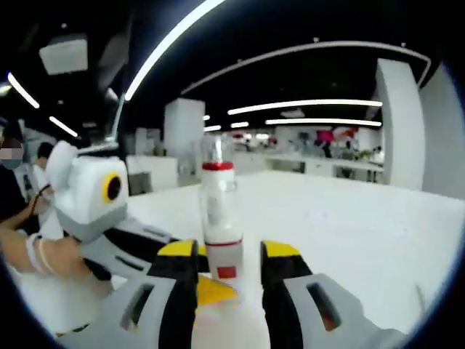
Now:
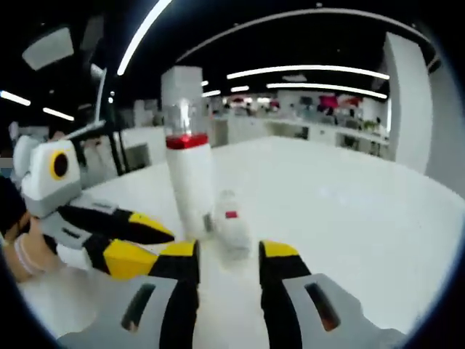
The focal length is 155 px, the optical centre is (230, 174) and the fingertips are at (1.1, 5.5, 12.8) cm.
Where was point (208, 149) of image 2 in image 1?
[233, 175]
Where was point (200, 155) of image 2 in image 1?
[226, 183]
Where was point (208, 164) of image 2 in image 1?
[230, 191]
